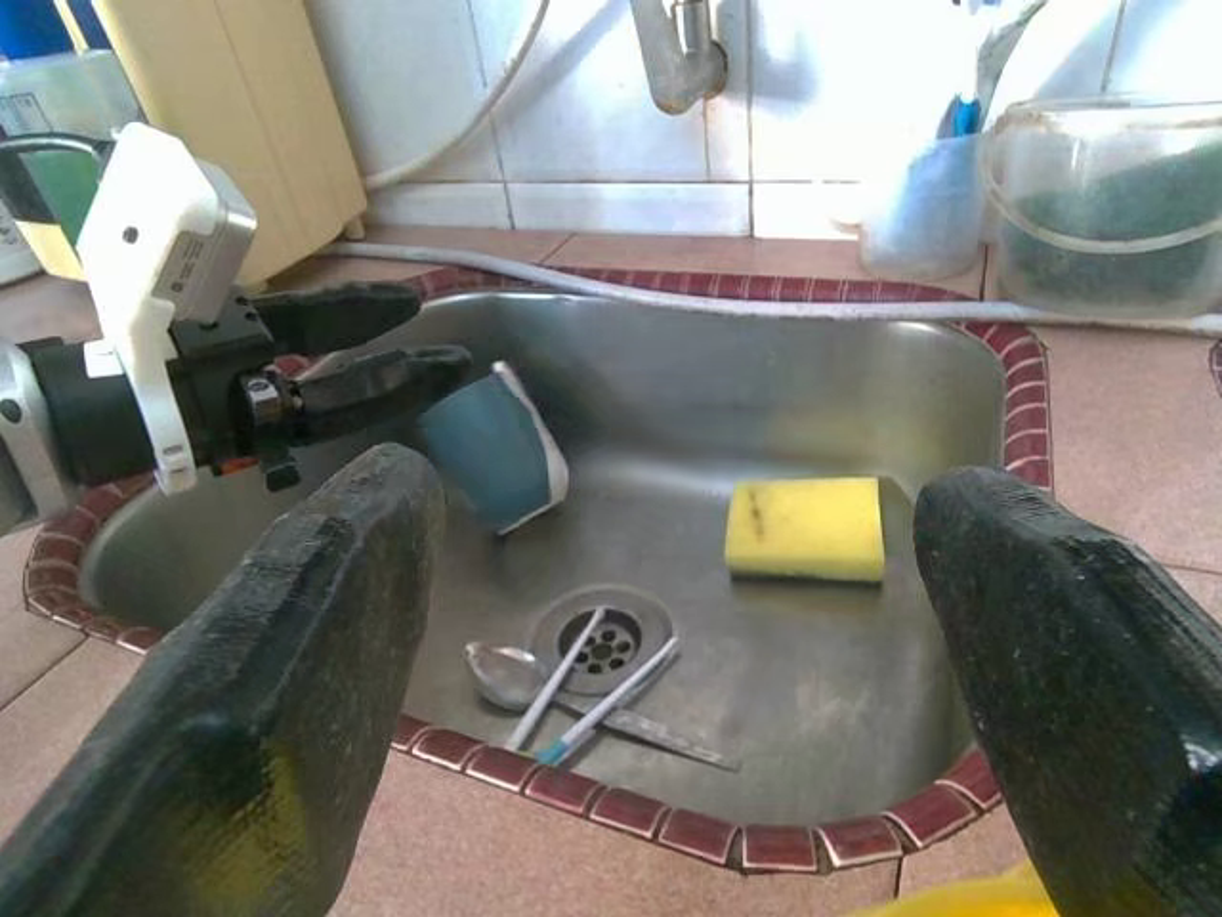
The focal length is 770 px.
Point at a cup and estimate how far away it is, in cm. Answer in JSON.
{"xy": [495, 447], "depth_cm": 46.4}
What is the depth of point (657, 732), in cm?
41.0
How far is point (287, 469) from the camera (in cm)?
27.5
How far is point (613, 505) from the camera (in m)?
0.558
